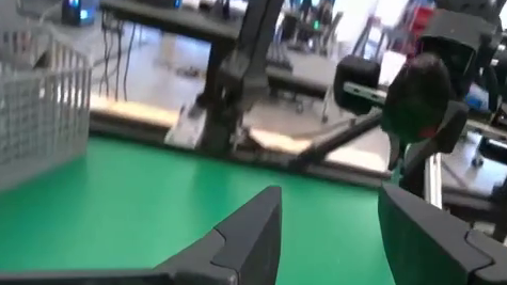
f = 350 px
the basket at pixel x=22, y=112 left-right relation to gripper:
left
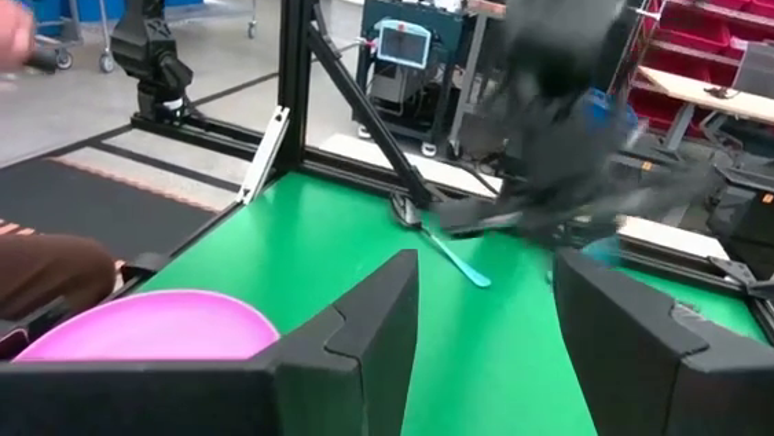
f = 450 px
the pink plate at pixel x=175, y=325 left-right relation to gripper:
left
